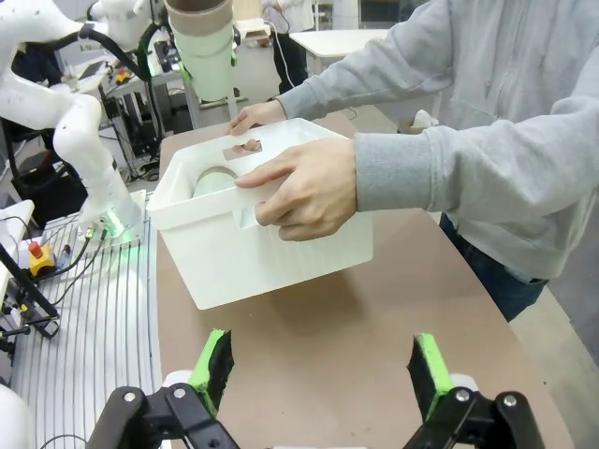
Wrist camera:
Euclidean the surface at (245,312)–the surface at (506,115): 22 in.
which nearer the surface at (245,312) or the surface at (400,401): The surface at (400,401).
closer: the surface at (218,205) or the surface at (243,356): The surface at (218,205).
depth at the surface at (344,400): 18 in.
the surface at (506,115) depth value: 17 in.
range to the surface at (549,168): 11 in.
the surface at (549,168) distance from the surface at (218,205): 15 in.
